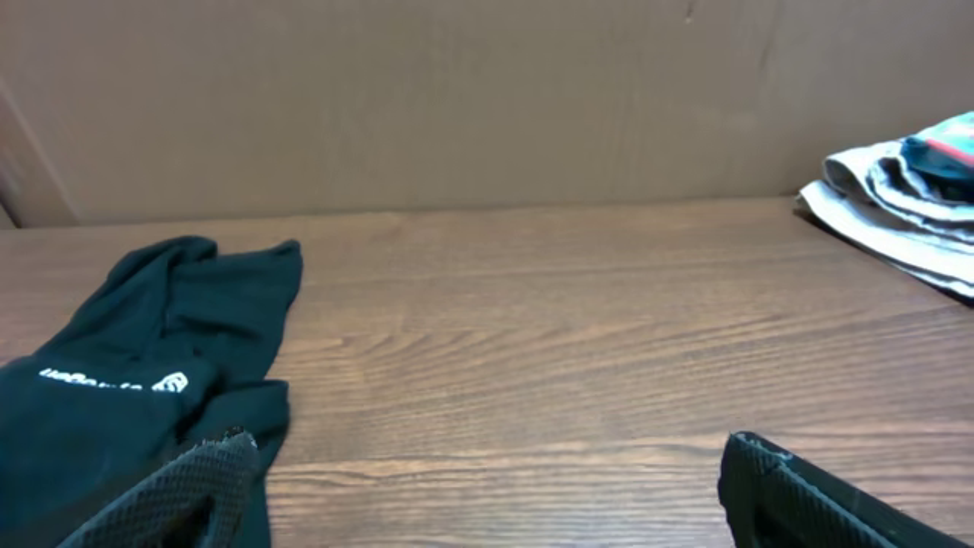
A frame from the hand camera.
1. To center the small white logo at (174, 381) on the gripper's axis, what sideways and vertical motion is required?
187 mm left; 113 mm down
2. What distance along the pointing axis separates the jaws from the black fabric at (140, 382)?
approx. 162 mm
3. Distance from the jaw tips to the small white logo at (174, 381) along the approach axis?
approx. 164 mm
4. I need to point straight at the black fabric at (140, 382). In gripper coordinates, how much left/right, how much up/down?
206 mm left; 113 mm down
